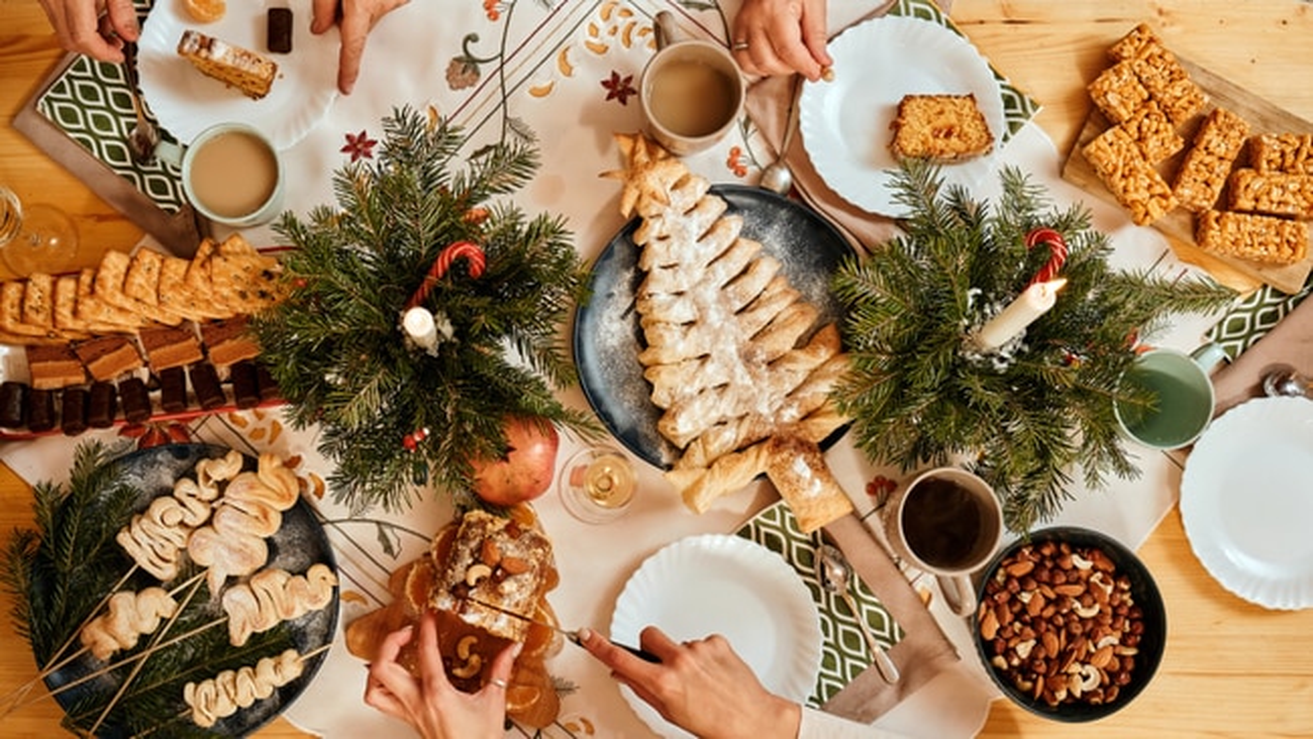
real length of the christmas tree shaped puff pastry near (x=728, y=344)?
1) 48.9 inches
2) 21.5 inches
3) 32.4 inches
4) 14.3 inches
4
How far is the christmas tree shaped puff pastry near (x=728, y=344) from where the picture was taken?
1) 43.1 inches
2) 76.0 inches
1
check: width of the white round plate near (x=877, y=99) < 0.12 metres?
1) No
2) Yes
1
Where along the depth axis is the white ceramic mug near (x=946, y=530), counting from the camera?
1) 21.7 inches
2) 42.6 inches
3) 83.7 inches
2
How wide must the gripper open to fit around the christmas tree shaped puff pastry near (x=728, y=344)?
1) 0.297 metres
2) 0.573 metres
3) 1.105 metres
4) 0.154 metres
4
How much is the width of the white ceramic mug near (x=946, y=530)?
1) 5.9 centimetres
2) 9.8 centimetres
2
